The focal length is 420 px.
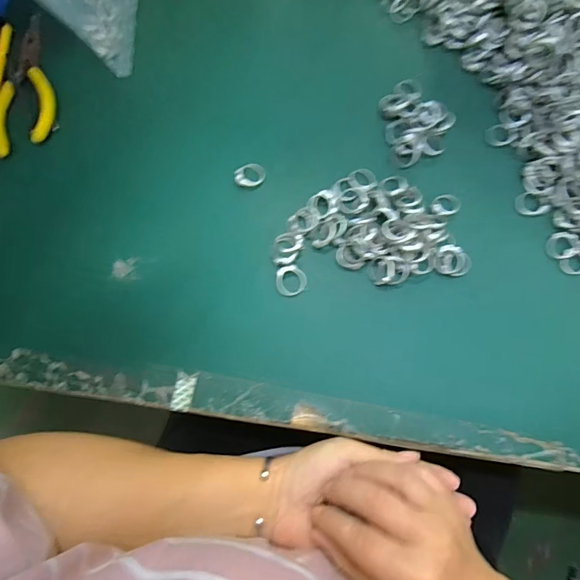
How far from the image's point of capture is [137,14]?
1.319ft

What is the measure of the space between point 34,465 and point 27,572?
0.094 meters

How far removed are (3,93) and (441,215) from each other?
0.373 meters

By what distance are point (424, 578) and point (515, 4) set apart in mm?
427

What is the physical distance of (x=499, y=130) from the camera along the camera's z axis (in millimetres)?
358

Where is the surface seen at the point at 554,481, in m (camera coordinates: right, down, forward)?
(0.589, 0.427, 0.882)

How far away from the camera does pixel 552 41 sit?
13.36 inches

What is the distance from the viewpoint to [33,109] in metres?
0.368

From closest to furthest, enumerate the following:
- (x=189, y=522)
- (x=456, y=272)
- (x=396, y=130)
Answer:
(x=189, y=522)
(x=456, y=272)
(x=396, y=130)

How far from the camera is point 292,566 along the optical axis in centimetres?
21.4

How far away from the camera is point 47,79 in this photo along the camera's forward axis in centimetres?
37.9

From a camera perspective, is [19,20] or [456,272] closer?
[456,272]

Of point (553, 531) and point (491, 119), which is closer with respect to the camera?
point (491, 119)

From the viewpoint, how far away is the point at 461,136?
1.188 feet

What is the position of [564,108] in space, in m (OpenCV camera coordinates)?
(0.214, -0.140, 0.330)

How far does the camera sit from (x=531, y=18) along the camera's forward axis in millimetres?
348

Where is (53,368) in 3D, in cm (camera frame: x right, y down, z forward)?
(-17.4, 5.9, 31.5)

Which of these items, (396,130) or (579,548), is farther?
(579,548)

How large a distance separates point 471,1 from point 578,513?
1015mm

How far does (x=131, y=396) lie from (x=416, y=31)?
1.289 feet

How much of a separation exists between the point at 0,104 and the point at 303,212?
0.872 ft

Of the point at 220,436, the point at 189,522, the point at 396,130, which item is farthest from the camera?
the point at 220,436

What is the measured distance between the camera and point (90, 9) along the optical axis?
1.256 feet
